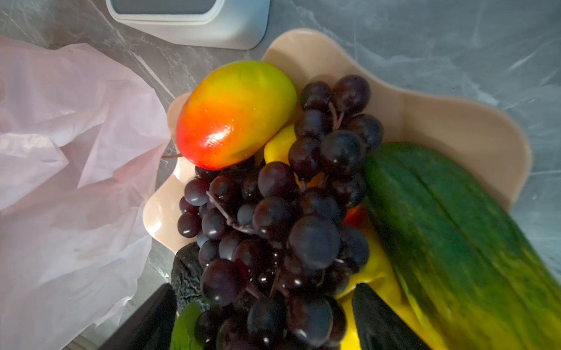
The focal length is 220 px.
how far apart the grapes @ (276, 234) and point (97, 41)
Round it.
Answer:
I get 36 centimetres.
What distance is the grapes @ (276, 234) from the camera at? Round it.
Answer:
Looks like 9 centimetres.
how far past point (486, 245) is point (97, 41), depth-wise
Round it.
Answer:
Point (97, 41) is farther by 18 centimetres.
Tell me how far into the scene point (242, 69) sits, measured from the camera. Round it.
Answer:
About 11 centimetres.
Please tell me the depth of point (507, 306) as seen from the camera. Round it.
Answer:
8 centimetres.
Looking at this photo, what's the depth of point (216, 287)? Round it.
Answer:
About 9 centimetres from the camera.
